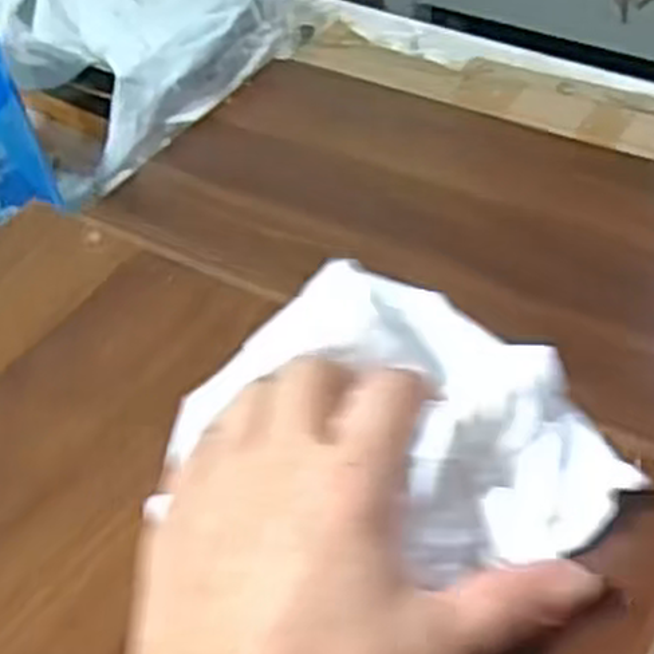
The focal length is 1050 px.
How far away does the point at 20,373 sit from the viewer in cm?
45.4

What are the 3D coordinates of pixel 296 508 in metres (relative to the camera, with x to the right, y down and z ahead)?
(-0.008, 0.051, 0.302)

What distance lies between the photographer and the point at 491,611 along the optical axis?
301 millimetres

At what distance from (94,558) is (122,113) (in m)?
0.643

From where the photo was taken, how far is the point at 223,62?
3.347 ft

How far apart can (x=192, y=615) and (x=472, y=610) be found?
7.8cm

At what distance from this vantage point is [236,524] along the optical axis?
30.7 centimetres

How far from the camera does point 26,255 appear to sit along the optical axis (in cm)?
49.1

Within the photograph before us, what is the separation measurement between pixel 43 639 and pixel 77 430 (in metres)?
0.094

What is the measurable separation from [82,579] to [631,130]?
2.239ft

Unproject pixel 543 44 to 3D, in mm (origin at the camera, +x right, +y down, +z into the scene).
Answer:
(444, -577, 2093)

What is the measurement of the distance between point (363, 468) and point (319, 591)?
3.9cm

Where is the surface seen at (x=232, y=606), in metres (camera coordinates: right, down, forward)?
(-0.024, 0.074, 0.287)

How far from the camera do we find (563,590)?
0.310m

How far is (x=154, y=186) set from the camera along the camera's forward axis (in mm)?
944

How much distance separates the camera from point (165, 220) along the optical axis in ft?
3.007

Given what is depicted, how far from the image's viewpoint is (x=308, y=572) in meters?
0.287
